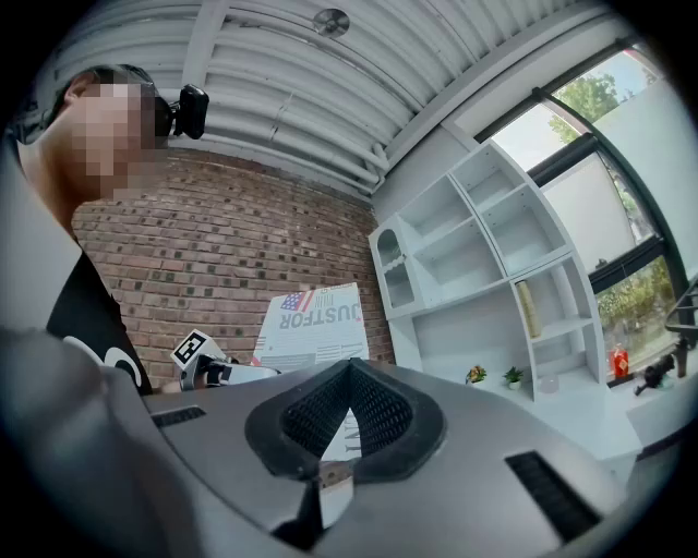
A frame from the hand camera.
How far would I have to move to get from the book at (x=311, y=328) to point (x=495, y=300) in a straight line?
The distance is about 100.9 cm.

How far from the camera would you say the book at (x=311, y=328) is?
Maybe 23.7 cm.

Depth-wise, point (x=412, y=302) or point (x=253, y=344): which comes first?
Point (x=253, y=344) is the nearer one.

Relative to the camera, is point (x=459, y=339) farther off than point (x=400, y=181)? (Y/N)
N.

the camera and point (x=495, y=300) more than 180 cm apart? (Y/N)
N.

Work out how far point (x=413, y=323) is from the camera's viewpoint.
Roughly 116.3 cm from the viewpoint.

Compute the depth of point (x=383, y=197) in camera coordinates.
I'd estimate 164.1 cm.

